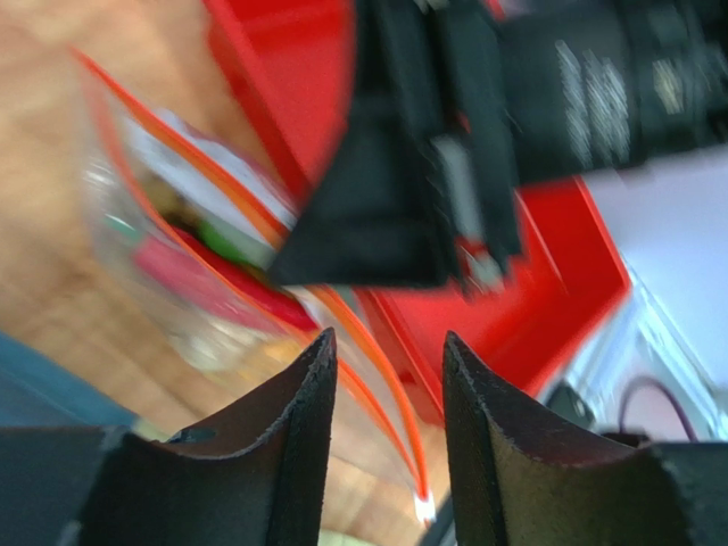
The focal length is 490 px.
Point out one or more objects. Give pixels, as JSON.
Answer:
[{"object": "zip strip", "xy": [403, 422]}, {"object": "bag", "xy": [175, 228]}]

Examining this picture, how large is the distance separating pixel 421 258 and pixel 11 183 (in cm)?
32.3

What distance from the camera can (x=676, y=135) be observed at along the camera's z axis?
0.408 ft

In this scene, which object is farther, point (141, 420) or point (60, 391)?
point (141, 420)

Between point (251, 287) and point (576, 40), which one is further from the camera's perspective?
point (251, 287)

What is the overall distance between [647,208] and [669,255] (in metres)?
0.08

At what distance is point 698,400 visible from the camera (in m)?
0.68

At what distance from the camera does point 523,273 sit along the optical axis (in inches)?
21.92

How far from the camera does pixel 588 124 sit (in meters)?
0.13

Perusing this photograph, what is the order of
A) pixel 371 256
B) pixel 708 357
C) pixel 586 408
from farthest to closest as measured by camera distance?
pixel 708 357
pixel 586 408
pixel 371 256

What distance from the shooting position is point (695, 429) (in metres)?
0.67

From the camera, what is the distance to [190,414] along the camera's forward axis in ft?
1.24

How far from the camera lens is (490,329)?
0.52 meters

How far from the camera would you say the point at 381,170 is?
16.1 cm

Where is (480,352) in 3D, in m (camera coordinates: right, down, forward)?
(0.123, 0.083, 0.511)

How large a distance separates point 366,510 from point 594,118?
39.9 cm

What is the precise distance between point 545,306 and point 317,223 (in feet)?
1.48

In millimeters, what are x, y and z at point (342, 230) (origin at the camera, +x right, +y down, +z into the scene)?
(-7, -15, 177)
